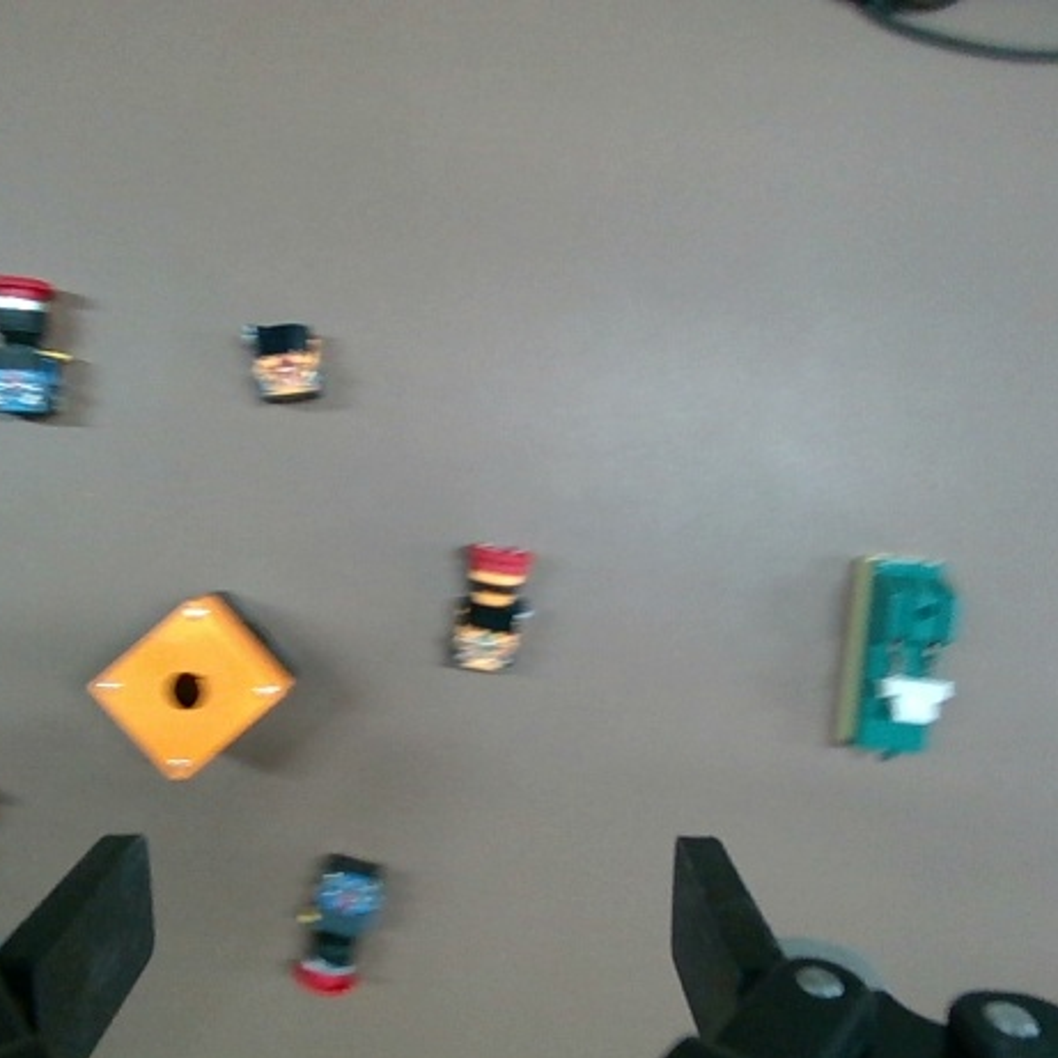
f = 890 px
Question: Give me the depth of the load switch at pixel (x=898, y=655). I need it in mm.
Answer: ~535mm

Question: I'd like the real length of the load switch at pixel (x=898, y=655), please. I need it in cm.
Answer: ~12.3cm

